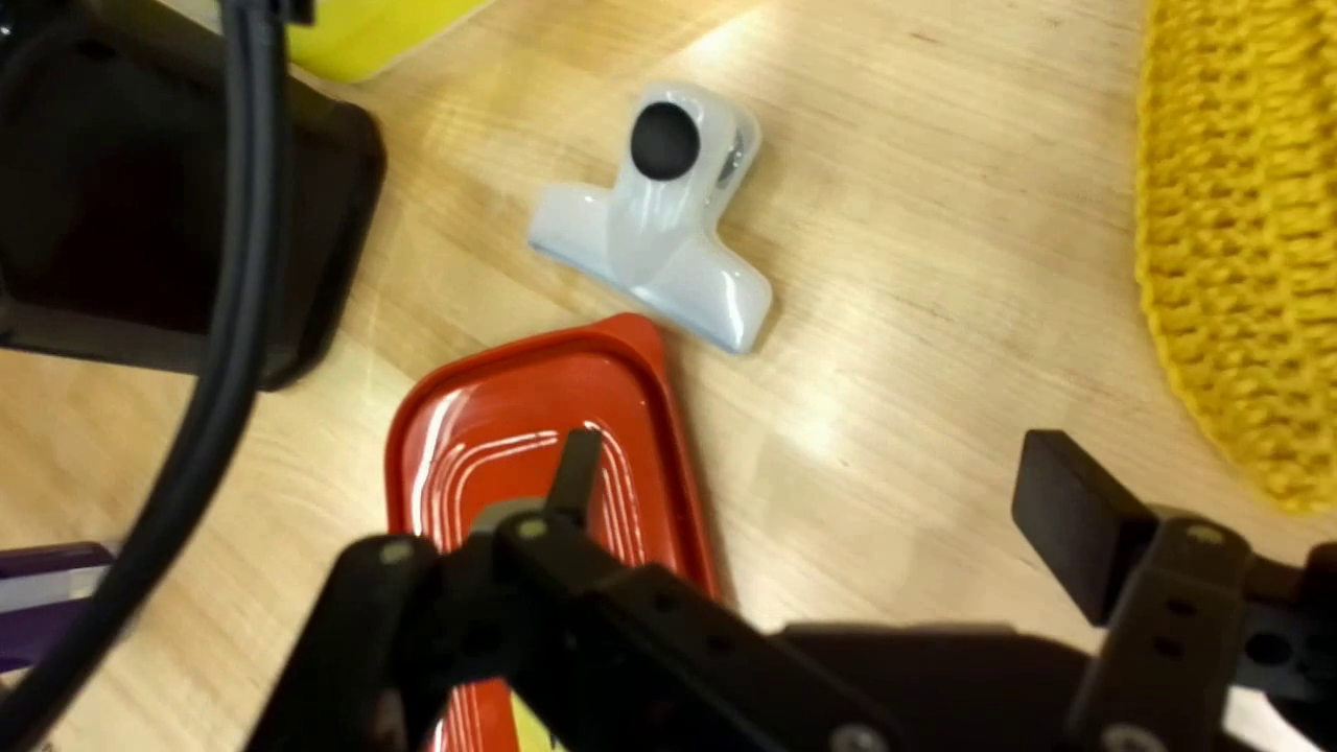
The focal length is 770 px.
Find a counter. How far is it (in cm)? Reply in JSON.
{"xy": [919, 291], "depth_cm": 23.4}
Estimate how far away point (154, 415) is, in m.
0.351
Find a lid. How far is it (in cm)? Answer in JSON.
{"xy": [529, 407], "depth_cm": 27.3}
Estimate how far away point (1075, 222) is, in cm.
22.0
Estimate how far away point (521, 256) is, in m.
0.288
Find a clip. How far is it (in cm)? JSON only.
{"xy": [663, 235], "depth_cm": 23.6}
